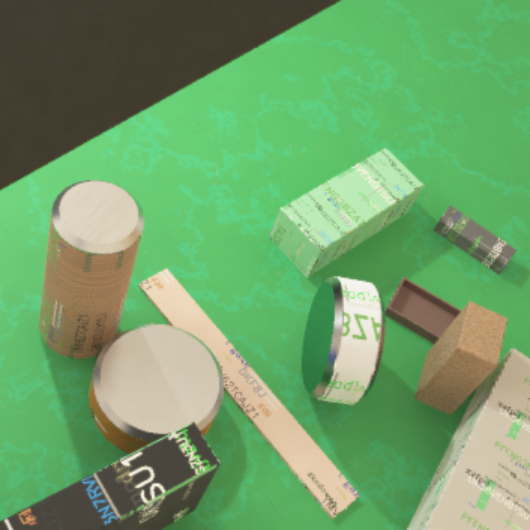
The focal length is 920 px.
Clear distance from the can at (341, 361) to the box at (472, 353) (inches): 2.0 in
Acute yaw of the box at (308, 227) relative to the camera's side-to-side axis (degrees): 42 deg
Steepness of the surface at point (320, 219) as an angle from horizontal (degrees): 0 deg
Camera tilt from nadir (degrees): 37 deg
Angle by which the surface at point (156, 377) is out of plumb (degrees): 90 deg
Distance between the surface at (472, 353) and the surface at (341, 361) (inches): 3.6 in
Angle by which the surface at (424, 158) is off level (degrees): 0 deg
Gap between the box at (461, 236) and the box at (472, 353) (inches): 4.1 in
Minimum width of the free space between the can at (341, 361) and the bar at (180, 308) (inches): 0.7 in
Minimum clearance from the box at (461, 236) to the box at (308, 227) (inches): 1.0 in
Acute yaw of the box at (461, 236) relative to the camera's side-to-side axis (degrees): 34 deg
